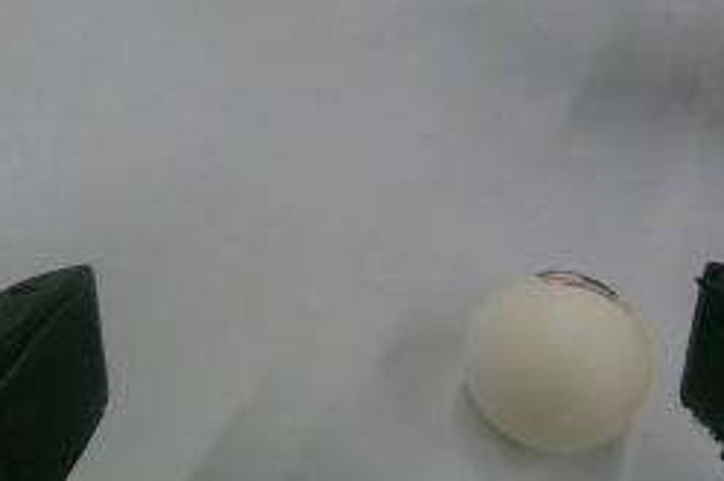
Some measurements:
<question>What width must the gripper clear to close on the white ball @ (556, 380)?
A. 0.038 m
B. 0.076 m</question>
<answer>A.</answer>
